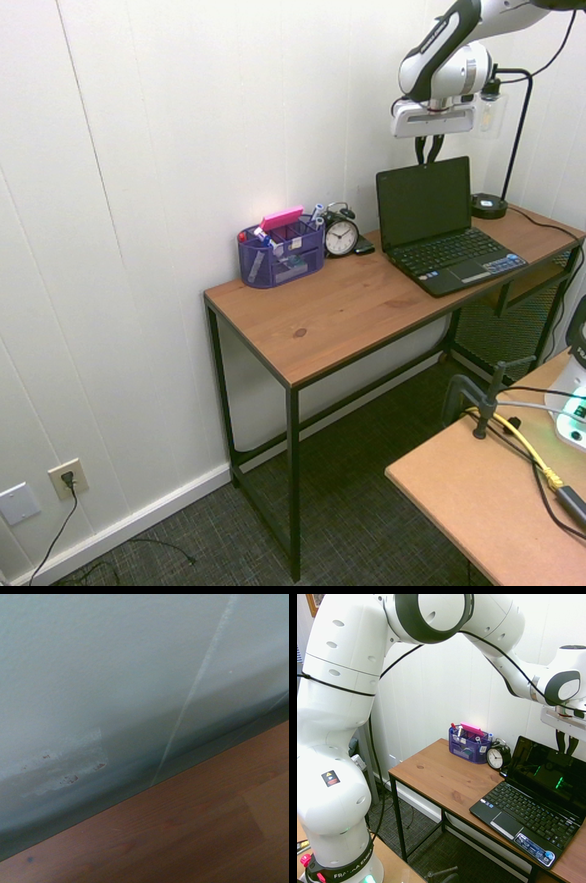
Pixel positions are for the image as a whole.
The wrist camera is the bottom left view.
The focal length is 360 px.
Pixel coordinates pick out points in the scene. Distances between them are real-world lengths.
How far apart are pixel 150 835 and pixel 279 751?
0.511ft

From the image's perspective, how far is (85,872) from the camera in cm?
33.2

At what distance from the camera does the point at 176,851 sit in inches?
13.45

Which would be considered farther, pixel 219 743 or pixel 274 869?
pixel 219 743

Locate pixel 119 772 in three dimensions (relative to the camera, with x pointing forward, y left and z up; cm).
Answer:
(38.5, 2.6, -3.7)

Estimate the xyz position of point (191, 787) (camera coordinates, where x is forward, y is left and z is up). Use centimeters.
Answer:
(35.6, -4.6, -4.8)

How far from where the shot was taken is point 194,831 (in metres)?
0.347

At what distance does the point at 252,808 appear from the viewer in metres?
0.355

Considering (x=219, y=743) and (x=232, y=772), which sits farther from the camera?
(x=219, y=743)

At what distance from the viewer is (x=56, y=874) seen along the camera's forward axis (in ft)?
1.083

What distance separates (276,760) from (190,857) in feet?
0.422

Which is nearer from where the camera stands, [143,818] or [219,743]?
[143,818]

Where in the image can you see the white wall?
[105,673]

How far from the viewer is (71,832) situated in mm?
340

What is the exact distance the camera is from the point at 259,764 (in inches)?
14.43

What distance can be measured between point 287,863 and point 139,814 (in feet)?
0.479

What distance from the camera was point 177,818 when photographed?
0.349 metres

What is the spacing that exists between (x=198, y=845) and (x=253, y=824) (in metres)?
0.057
